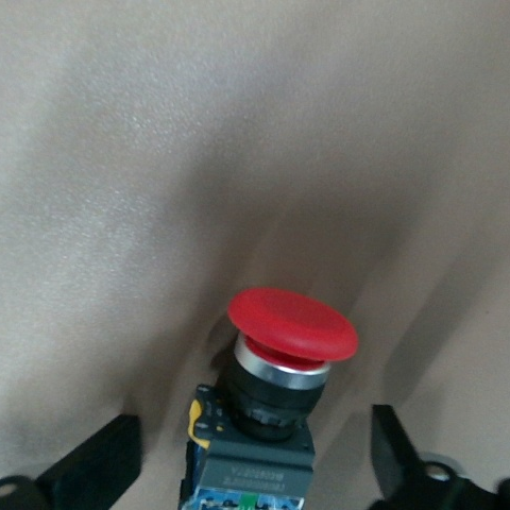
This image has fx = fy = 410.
What is the lateral distance, with direction, from the gripper tips to the red button (metres)? Digits only. Count right as positive. -> 0.01
